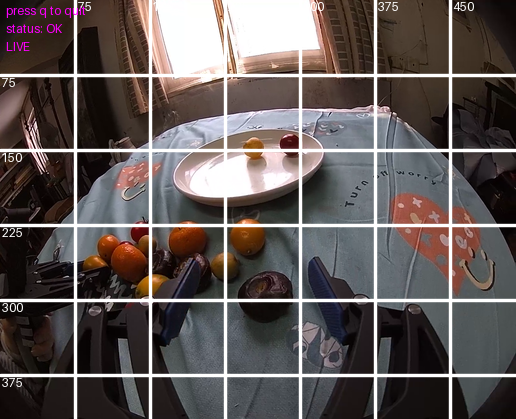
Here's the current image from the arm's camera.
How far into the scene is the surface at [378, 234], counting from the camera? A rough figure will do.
7 inches
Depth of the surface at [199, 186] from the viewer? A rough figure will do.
12 inches
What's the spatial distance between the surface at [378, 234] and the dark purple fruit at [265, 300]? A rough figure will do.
5 inches
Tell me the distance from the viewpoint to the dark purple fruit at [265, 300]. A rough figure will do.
5 inches
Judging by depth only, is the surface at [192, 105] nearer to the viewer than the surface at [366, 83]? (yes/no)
no
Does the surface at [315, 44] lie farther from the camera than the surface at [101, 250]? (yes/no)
yes
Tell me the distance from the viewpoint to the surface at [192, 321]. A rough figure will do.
6 inches
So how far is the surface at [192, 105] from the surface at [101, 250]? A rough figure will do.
47 inches
